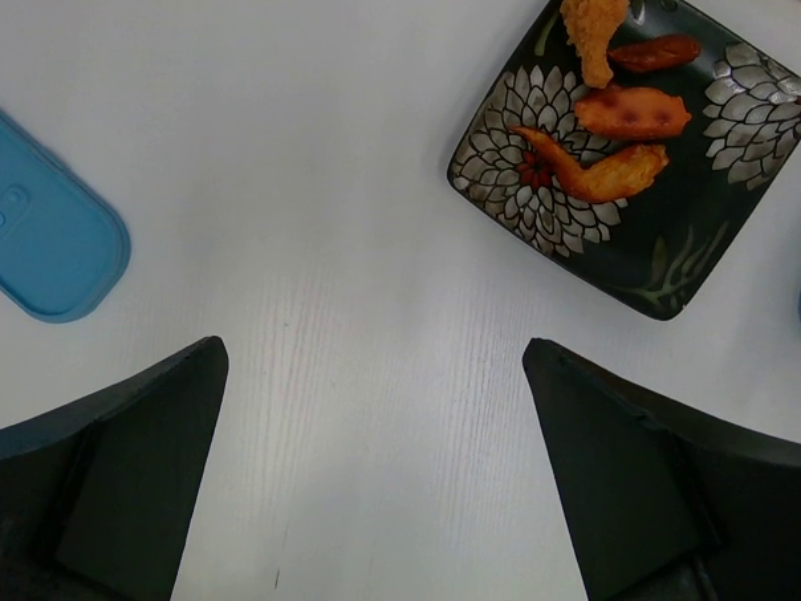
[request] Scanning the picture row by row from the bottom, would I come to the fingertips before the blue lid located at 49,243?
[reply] Yes.
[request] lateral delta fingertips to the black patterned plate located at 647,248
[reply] It comes to 18.6 centimetres right.
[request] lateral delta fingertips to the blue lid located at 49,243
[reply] It comes to 25.0 centimetres left.
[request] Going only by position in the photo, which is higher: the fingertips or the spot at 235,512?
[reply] The fingertips are higher in the photo.
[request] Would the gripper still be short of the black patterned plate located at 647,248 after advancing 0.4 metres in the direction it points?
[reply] no
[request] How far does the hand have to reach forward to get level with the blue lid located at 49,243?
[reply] Approximately 18.8 centimetres.
